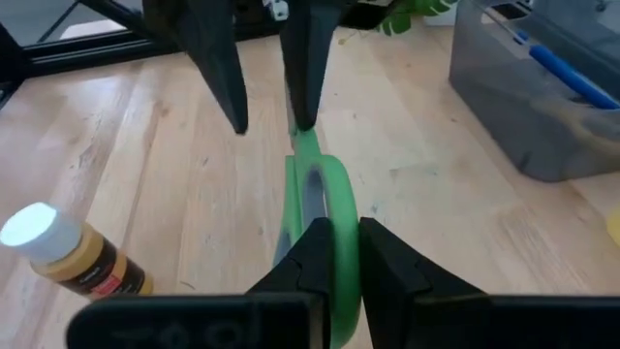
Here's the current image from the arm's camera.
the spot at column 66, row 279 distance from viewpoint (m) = 0.177
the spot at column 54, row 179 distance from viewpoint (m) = 0.326
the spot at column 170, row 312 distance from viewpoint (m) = 0.034
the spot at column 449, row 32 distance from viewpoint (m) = 0.434
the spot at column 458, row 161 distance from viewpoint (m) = 0.287
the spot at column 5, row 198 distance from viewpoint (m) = 0.315
